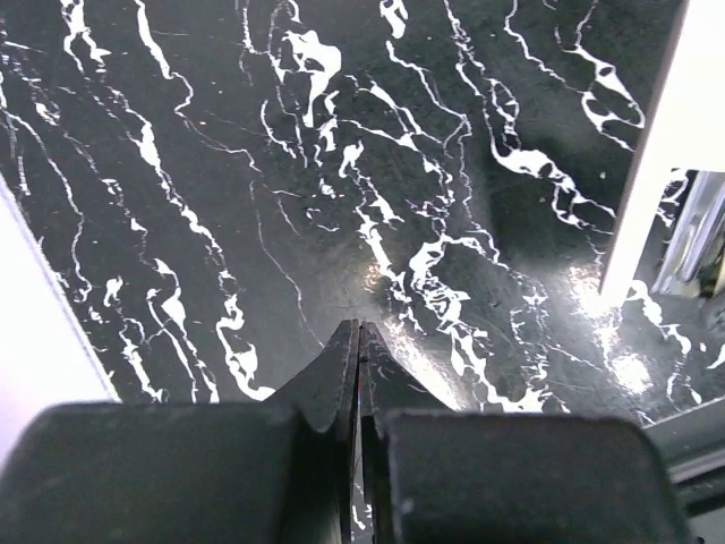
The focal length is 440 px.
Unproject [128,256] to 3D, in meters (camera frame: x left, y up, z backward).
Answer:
(0.163, 0.013, -0.303)

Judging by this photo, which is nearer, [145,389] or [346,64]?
[346,64]

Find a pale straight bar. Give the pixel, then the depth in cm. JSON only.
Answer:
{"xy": [651, 147], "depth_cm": 12.9}

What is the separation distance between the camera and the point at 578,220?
10.08 inches

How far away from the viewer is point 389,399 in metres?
0.083

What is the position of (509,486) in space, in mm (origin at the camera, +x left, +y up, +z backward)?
(-10, -14, -30)

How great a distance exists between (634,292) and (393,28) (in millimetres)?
210

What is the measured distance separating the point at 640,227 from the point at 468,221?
12.8cm

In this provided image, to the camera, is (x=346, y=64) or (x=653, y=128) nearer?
(x=653, y=128)

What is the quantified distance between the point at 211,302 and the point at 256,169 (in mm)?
94

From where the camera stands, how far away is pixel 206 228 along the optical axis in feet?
0.958

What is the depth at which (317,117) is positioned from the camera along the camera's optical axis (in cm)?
27.3

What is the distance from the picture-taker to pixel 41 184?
0.308 meters

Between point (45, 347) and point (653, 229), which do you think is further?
point (45, 347)

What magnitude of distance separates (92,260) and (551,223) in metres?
0.306

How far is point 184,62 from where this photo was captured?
28.2 centimetres

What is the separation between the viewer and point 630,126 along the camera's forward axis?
0.246 metres

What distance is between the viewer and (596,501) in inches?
1.16
